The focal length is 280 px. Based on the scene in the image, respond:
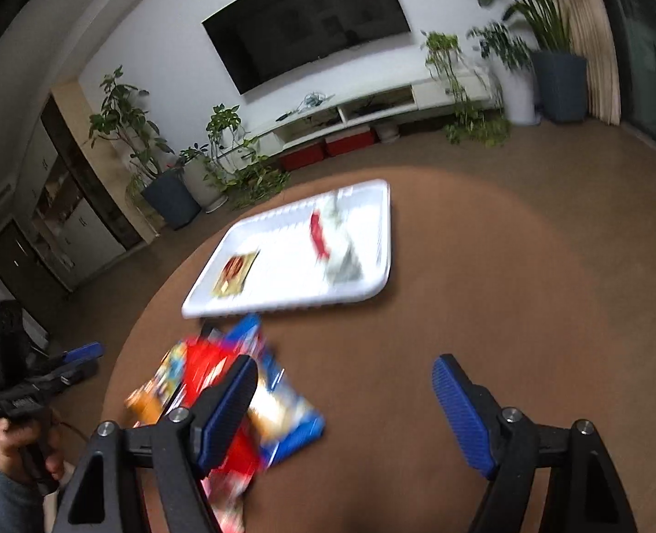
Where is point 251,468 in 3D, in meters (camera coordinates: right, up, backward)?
(-0.063, -0.157, -0.173)

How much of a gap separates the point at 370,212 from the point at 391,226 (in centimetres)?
4.6

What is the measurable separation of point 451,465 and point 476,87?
2006 millimetres

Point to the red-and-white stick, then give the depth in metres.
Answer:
(332,246), 0.321 metres

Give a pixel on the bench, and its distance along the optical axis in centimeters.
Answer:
[504,310], 19.7 centimeters

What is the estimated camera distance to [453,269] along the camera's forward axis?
0.833ft

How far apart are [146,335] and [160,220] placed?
9.203 ft

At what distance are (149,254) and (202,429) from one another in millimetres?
3024

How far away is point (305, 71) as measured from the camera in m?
1.752

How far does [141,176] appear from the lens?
228.7 cm

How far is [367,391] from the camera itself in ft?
0.662

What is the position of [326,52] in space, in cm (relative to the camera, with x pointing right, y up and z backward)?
(-3.5, 155.4, -160.5)

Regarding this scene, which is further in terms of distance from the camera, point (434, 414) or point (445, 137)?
point (445, 137)

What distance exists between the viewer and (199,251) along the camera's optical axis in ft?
1.858

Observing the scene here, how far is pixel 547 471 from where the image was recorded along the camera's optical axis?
0.313ft

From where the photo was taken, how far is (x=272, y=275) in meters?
0.369

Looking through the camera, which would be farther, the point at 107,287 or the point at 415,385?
the point at 107,287

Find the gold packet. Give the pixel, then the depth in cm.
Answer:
[235,274], 40.0 cm

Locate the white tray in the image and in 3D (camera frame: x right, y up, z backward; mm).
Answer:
(380, 241), at (54, 26, -285)

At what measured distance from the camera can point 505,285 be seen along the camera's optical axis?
0.699ft

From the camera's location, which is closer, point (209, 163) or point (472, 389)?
point (472, 389)
